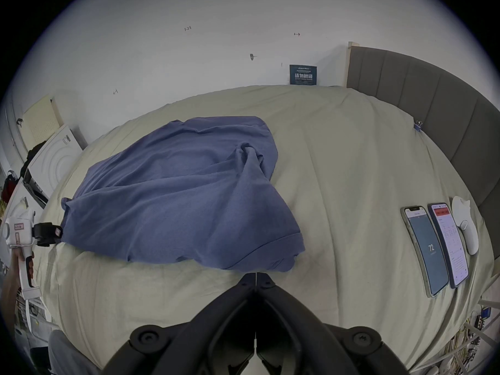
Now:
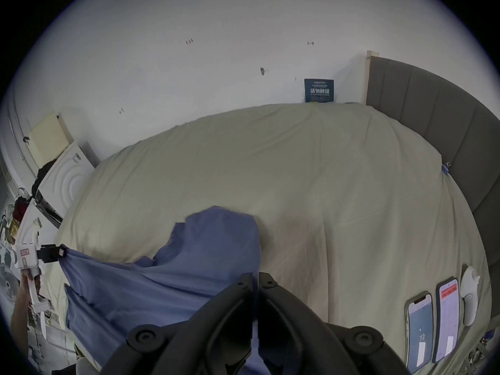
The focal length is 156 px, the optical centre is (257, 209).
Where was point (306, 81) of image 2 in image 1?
[291, 66]
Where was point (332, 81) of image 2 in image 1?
[315, 68]
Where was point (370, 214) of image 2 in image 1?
[347, 141]
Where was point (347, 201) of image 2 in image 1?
[325, 133]
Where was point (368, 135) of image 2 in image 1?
[345, 102]
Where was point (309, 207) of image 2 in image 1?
[292, 134]
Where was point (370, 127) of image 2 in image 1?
[347, 98]
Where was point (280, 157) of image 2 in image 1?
[266, 110]
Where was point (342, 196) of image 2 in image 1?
[321, 130]
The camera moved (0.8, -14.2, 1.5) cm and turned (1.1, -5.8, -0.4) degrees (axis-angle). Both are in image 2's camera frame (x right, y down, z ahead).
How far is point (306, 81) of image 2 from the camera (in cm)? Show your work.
Same point in image 1: (291, 66)
Lens distortion: too large to triangulate
Estimated depth ≈ 63.4 cm
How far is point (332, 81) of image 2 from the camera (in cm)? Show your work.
Same point in image 1: (315, 68)
Lens distortion: too large to triangulate
Estimated depth ≈ 61.3 cm
